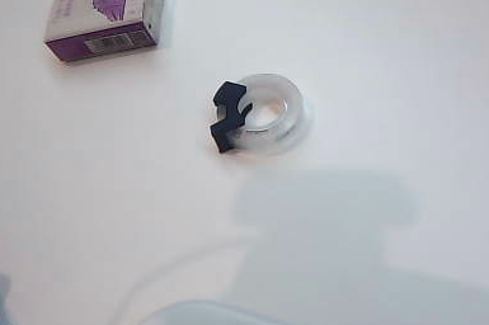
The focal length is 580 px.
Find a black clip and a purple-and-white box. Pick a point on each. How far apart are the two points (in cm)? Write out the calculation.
Black clip: pixel (227, 114), depth ≈ 32.3 cm
Purple-and-white box: pixel (104, 17), depth ≈ 39.0 cm
Offset across the image ≈ 10.8 cm
Depth offset = 39.0 - 32.3 = 6.7 cm
Distance = √(offset across the image² + depth offset²) = √(10.8² + 6.7²) = 12.7 cm
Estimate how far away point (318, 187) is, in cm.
30.0
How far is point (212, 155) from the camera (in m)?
0.332
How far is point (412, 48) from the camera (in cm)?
33.2
